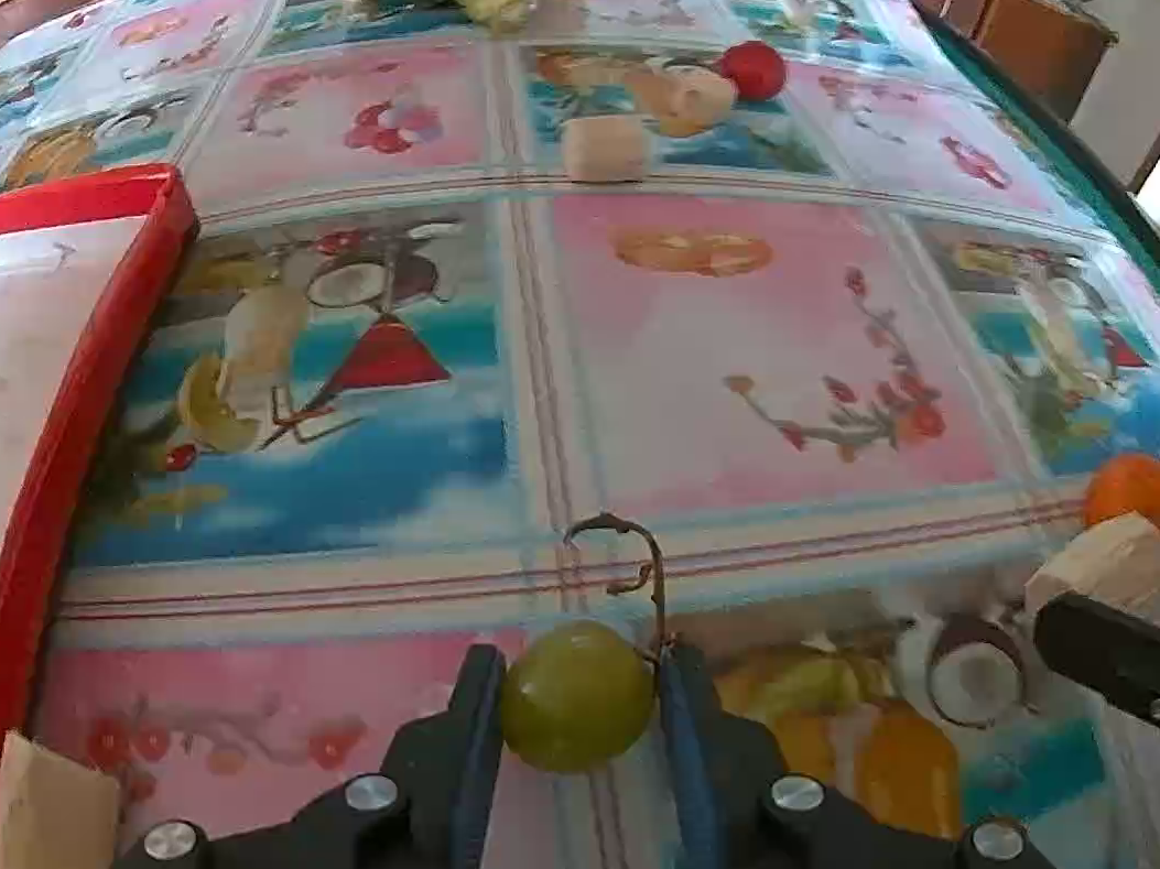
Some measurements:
In image terms, the vertical direction the red fruit at column 751, row 66 must move to reach the green grape is down.
toward the red fruit at column 751, row 66, the camera-relative depth direction for the green grape: farther
Looking at the image, the green grape is positioned relative to the pale tan cut block at column 604, row 145 in this vertical direction: down.
the depth move for the pale tan cut block at column 604, row 145 to reach the green grape, relative to the camera, is closer
